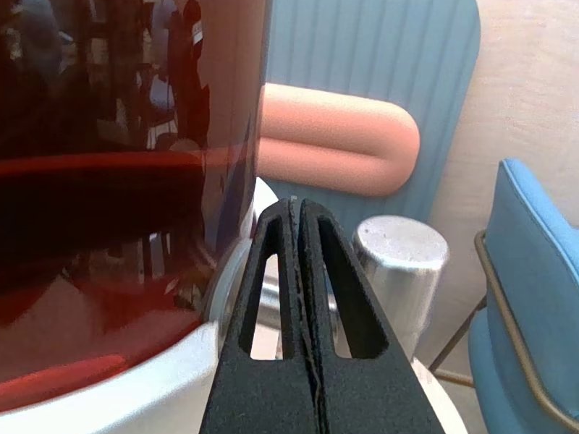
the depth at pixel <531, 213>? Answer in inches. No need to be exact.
29 inches
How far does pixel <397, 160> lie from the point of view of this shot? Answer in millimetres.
1078 millimetres
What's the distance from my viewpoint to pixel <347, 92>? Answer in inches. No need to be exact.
42 inches
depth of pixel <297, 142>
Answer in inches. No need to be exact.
43 inches
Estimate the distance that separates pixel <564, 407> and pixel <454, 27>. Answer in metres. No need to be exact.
0.71 metres
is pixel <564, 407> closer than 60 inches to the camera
yes
